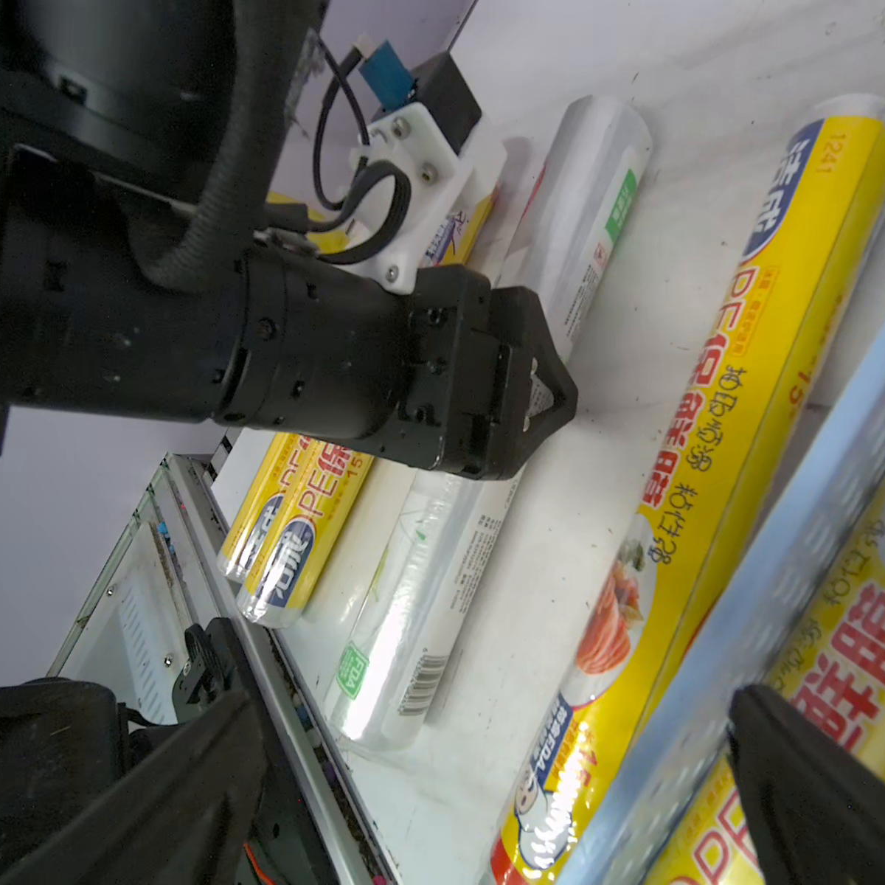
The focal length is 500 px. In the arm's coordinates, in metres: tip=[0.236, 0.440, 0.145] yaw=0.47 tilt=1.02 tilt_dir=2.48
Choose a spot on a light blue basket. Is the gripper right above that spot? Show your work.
Light blue basket: at (653, 785)
Spot straight below the gripper: (647, 698)
Error right in the picture ≈ 0.012 m
Error up in the picture ≈ -0.016 m
Picture right, in the arm's axes = (cos(yaw), sin(yaw)) = (cos(0.47), sin(0.47)) = (0.892, 0.453)
Picture up, in the arm's axes = (-sin(yaw), cos(yaw)) = (-0.453, 0.892)
Move = error right · picture right + error up · picture up = 0.012 · (0.892, 0.453) + (-0.016) · (-0.453, 0.892) = (0.018, -0.009) m
Goal = tip + move = (0.236, 0.440) + (0.018, -0.009) = (0.254, 0.431) m
Length of the move = √(0.018² + (-0.009)²) = 0.02012 m
Lined up (within 0.02 m)? 0.02012 ≥ 0.02, so no
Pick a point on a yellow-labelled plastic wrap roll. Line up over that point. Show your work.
Yellow-labelled plastic wrap roll: at (279, 582)
Spot straight below the gripper: (647, 698)
Error right in the picture ≈ -0.221 m
Error up in the picture ≈ 0.051 m
Picture right, in the arm's axes = (cos(yaw), sin(yaw)) = (cos(0.47), sin(0.47)) = (0.892, 0.453)
Picture up, in the arm's axes = (-sin(yaw), cos(yaw)) = (-0.453, 0.892)
Move = error right · picture right + error up · picture up = -0.221 · (0.892, 0.453) + 0.051 · (-0.453, 0.892) = (-0.220, -0.055) m
Goal = tip + move = (0.236, 0.440) + (-0.220, -0.055) = (0.016, 0.385) m
Length of the move = √((-0.220)² + (-0.055)²) = 0.227 m
Lined up before moving (within 0.02 m)? 0.227 ≥ 0.02, so no
